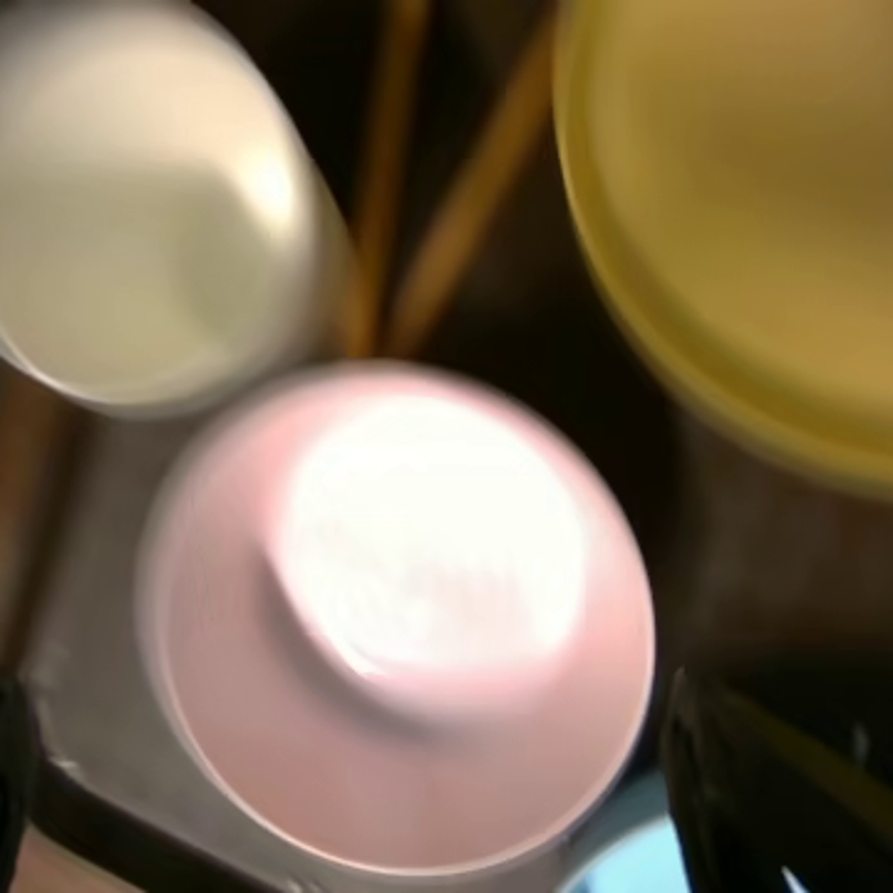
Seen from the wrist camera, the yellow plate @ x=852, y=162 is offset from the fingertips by 0.126 m to the right.
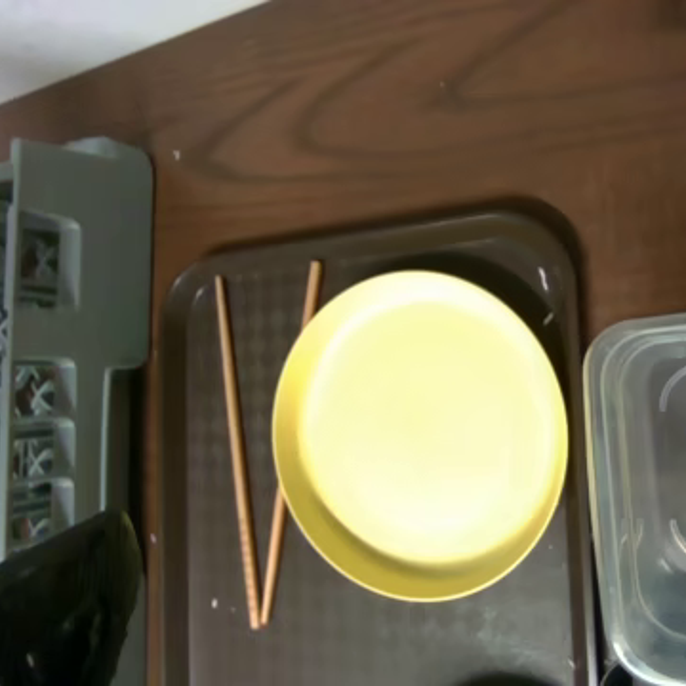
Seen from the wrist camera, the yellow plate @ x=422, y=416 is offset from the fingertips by 0.009 m to the left.
